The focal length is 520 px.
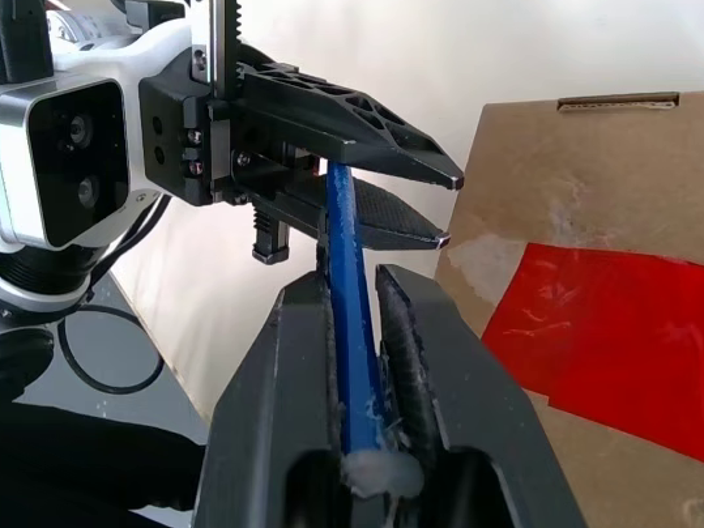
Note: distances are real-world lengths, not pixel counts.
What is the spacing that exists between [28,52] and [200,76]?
0.148ft

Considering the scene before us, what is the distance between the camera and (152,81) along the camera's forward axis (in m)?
0.147

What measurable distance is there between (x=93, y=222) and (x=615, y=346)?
0.476ft

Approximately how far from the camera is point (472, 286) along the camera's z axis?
17.0 cm

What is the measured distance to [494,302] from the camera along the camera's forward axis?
0.163 meters

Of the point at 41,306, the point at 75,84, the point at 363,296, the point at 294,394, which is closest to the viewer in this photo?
the point at 294,394

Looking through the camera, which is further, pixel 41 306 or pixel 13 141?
pixel 41 306

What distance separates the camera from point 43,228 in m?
0.124

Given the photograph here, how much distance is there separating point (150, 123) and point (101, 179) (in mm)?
24

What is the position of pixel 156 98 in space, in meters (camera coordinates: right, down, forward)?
(-0.057, -0.048, 0.147)

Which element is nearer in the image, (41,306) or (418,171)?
(418,171)

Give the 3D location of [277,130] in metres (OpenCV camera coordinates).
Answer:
(-0.022, -0.039, 0.147)

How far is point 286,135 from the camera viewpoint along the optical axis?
0.480 feet

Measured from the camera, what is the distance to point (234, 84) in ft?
0.490

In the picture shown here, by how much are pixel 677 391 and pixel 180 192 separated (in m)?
0.144

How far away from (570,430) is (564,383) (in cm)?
1.3

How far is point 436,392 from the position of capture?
63mm

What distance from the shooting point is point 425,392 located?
64 millimetres

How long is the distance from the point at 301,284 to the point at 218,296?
1.007 feet

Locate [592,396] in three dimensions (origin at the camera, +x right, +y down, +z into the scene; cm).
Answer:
(6.1, 3.4, 13.5)

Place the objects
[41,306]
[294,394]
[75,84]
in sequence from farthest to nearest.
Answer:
[41,306] → [75,84] → [294,394]

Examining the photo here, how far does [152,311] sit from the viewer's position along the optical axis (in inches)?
17.09

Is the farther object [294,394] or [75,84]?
[75,84]
